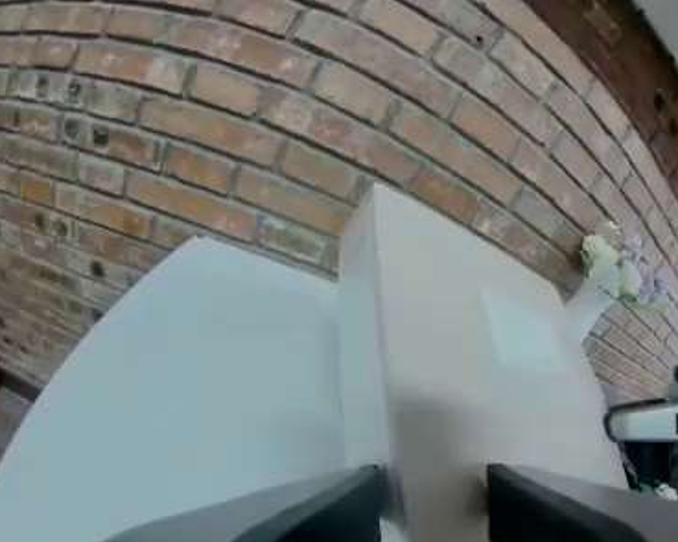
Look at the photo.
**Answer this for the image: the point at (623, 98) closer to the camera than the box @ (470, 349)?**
No.

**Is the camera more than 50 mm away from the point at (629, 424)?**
Yes.

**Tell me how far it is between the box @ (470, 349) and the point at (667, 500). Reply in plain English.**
The distance separating the box @ (470, 349) and the point at (667, 500) is roughly 96 mm.

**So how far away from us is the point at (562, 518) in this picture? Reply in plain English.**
The scene depth at the point at (562, 518) is 33 mm.

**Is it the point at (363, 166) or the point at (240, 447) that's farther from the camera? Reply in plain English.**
Checking the point at (363, 166) against the point at (240, 447), the farther from the camera turns out to be the point at (363, 166).

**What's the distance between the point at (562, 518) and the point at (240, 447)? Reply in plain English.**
The estimated distance from the point at (240, 447) to the point at (562, 518) is 243 mm.

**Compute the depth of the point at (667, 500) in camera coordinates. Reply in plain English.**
The point at (667, 500) is at a depth of 19 mm.

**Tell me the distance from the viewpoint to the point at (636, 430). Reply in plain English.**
The scene depth at the point at (636, 430) is 112 mm.

